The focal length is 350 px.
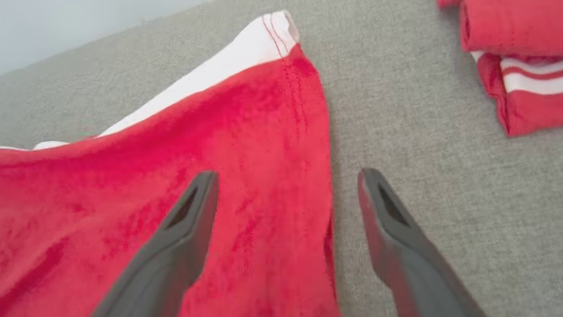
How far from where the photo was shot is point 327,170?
16.8 centimetres

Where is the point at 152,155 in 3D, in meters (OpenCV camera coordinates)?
(-0.074, -0.002, 0.204)

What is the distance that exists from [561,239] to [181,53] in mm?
271

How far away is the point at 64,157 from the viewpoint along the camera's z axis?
0.210m

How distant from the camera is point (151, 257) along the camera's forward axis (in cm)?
8.0

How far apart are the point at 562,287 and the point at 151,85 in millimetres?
270

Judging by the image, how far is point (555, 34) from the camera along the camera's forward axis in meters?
0.138

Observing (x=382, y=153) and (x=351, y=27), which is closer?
(x=382, y=153)

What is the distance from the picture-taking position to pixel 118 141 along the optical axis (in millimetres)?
202

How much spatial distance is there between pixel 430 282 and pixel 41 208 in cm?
22.1

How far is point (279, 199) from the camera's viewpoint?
0.170 m

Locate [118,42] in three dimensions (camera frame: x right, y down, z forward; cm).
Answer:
(-15.8, -11.2, 35.0)

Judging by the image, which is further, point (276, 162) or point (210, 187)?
point (276, 162)

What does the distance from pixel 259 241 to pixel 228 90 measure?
0.083m

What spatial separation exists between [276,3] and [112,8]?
1.098 ft

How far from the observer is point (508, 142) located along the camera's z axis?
0.150 meters

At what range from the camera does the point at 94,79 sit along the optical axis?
31.0 cm

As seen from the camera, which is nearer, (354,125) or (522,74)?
(522,74)

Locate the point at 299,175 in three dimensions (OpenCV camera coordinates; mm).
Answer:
(9, 8, 173)

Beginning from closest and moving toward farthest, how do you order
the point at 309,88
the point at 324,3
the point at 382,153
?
the point at 382,153
the point at 309,88
the point at 324,3

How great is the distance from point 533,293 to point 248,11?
0.271m

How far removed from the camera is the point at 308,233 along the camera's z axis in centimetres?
15.6

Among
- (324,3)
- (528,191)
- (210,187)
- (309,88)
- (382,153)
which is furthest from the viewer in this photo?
(324,3)
